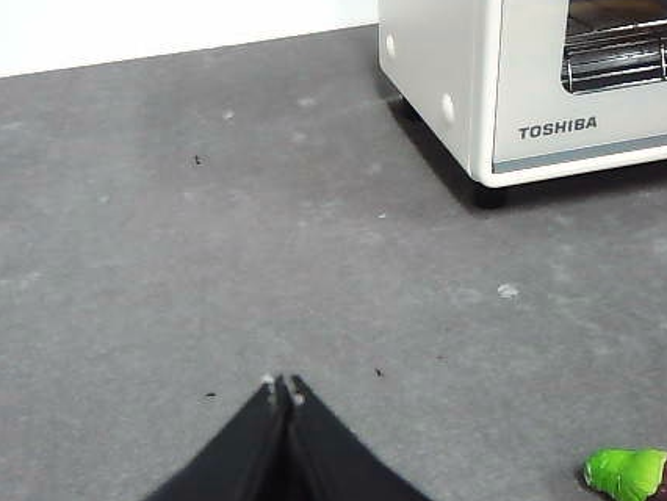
Relative to the camera, the surface at [277, 465] sits at a depth of 10.6 centimetres.
Along the camera's viewing axis, the surface at [227, 306] is 35.8 centimetres out.
Looking at the surface at [54, 235] and the surface at [55, 317], what sits nearer the lens is the surface at [55, 317].
The camera sees the surface at [517, 395] at a depth of 29.5 centimetres.
For the surface at [616, 406] versus the surface at [97, 287], closer to the camera is the surface at [616, 406].
The surface at [227, 306] and the surface at [55, 317] are 9.0 centimetres apart.
As the crow flies, the surface at [54, 235] to the surface at [97, 287] is 7.4 centimetres.
